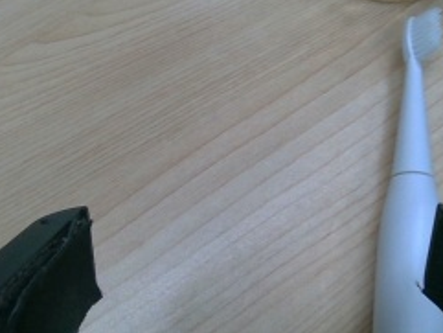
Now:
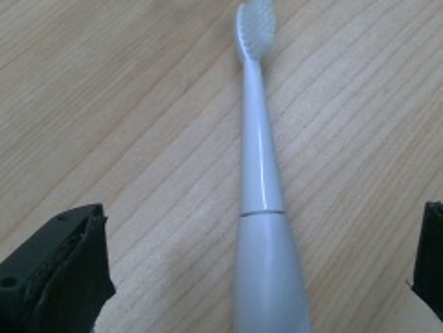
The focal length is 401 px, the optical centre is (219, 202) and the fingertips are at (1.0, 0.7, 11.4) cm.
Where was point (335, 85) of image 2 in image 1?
out of view
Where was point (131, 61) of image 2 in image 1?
[305, 46]
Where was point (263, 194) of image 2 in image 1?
[418, 156]
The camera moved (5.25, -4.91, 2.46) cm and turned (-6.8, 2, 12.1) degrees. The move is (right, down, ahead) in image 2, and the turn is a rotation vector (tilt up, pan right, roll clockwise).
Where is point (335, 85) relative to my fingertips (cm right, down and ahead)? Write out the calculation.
Same point in image 1: out of view, so can't triangulate
Depth ≈ 15.7 cm
Right of the camera = (x − centre x) × depth / focal length = (335 − 219) × 15.7 / 401 = 4.5 cm
Down from the camera = (y − centre y) × depth / focal length = (85 − 202) × 15.7 / 401 = -4.6 cm
Offset = (right, down, depth) − fingertips = (4.5, -4.6, 15.7) − (1.0, 0.7, 11.4) = (3.5, -5.3, 4.3) cm
Between the fingers? no
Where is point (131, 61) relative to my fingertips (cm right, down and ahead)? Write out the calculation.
Same point in image 1: (305, 46)
Lens distortion: small
Without the rotation = (305, 46) rotated by (6.8, -2, -12.1) degrees = (254, -25)
Parallax in x = 254 − 131 = 123 px
Pixels from centre = 254 − 219 = 35 px
Depth = (focal length × move right − pixels from centre × move ahead) / parallax = (401 × 5.25 − 35 × 2.46) / 123 = (2105.25 − 86.1) / 123 = 2019.15 / 123 = 16.4 cm
Right of the camera = (x − centre x) × depth / focal length = (131 − 219) × 16.4 / 401 = -3.6 cm
Down from the camera = (y − centre y) × depth / focal length = (61 − 202) × 16.4 / 401 = -5.8 cm
Offset = (right, down, depth) − fingertips = (-3.6, -5.8, 16.4) − (1.0, 0.7, 11.4) = (-4.6, -6.5, 5.0) cm
Between the fingers? no
